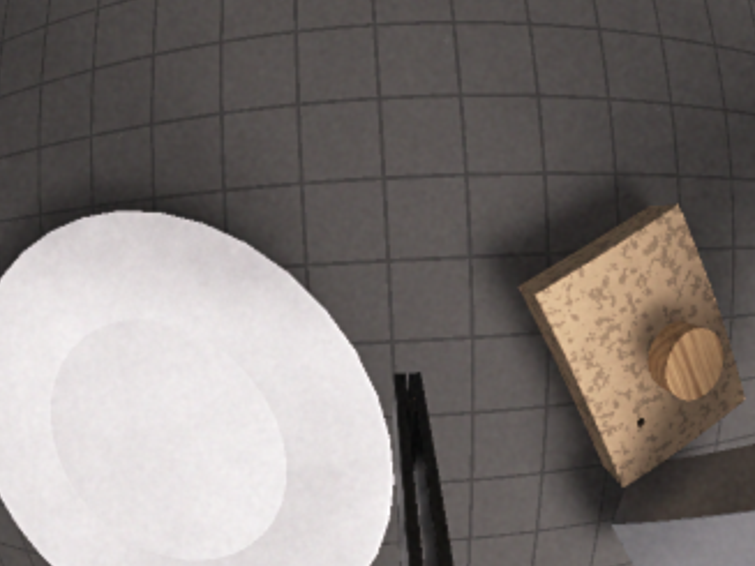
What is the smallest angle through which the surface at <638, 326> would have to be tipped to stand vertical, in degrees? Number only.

90

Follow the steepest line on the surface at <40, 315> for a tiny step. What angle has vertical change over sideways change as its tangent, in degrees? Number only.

18

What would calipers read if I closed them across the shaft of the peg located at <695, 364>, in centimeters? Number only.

3.3

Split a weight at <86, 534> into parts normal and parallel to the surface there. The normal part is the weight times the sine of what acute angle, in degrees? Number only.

72

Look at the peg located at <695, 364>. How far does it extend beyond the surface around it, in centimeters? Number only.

1.7

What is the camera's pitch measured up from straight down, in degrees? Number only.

6

